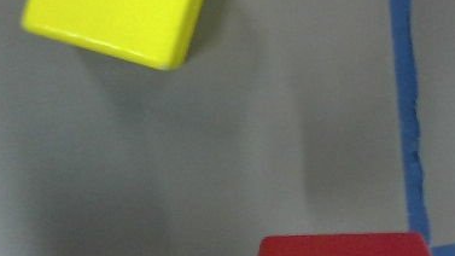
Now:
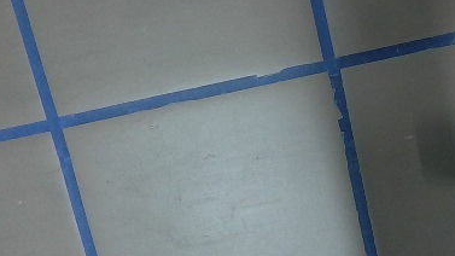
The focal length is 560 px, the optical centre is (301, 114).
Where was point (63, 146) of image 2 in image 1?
out of view
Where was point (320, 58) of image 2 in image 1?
out of view
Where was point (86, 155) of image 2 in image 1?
out of view
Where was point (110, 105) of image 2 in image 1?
out of view
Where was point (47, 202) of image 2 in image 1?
out of view
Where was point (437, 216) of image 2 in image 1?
out of view
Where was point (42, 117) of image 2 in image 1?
out of view
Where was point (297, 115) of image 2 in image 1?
out of view
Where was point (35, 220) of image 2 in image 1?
out of view
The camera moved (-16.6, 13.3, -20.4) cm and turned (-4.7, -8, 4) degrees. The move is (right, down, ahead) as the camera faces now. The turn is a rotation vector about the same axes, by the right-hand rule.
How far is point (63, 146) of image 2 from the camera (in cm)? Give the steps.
Match in image 1: out of view, so can't triangulate
Depth ≈ 47.6 cm
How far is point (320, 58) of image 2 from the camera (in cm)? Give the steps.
Match in image 1: out of view, so can't triangulate
Depth ≈ 46.3 cm
